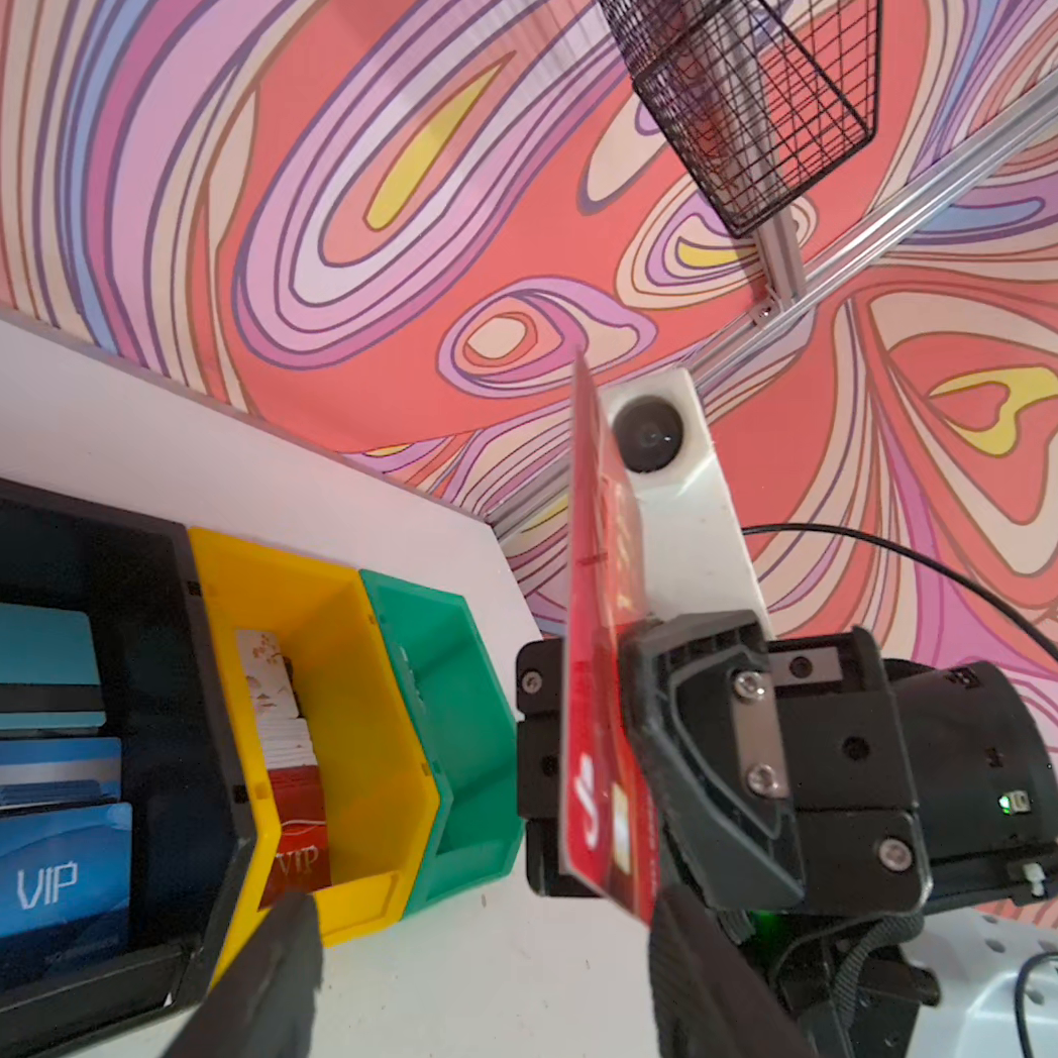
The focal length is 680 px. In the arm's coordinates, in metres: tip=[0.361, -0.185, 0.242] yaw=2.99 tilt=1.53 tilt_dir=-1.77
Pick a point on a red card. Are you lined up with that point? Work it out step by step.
Red card: pixel (610, 841)
Where the gripper would land if lowered vertically: (478, 936)
Error right in the image ≈ 0.007 m
Error up in the image ≈ 0.009 m
Image right, in the arm's axes = (cos(yaw), sin(yaw)) = (cos(2.99), sin(2.99)) = (-0.989, 0.151)
Image up, in the arm's axes = (-sin(yaw), cos(yaw)) = (-0.151, -0.989)
Move = error right × image right + error up × image up = 0.007 × (-0.989, 0.151) + 0.009 × (-0.151, -0.989) = (-0.008, -0.008) m
Goal = tip + move = (0.361, -0.185) + (-0.008, -0.008) = (0.353, -0.193) m
Distance to move = √((-0.008)² + (-0.008)²) = 0.011 m
Lined up (within 0.02 m)? 0.011 < 0.02, so yes
